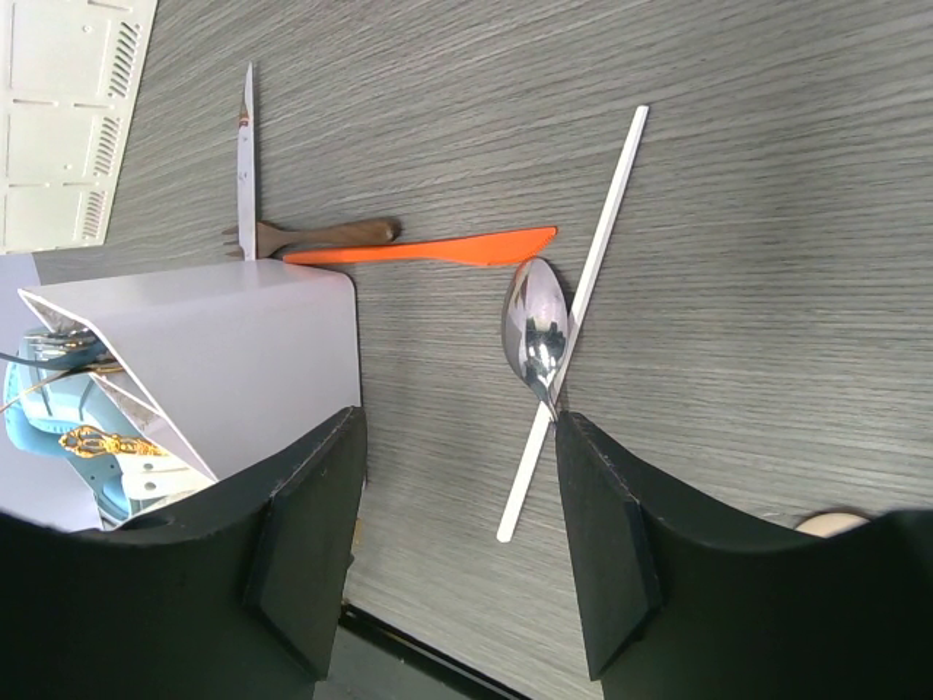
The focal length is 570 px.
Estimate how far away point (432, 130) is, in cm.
26.1
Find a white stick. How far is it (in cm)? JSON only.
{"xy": [614, 200], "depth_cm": 21.2}
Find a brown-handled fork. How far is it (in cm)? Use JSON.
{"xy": [373, 232], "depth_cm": 29.2}
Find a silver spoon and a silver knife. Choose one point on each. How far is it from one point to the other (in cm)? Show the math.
Silver spoon: at (535, 324), depth ≈ 24.2 cm
Silver knife: at (248, 124), depth ≈ 34.3 cm
Offset in the image plane ≈ 20.4 cm
Depth offset = 34.3 - 24.2 = 10.1 cm
Distance = sqrt(offset in the image plane^2 + depth offset^2) = sqrt(20.4^2 + 10.1^2) = 22.8 cm
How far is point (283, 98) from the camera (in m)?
0.32
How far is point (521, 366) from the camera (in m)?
0.25
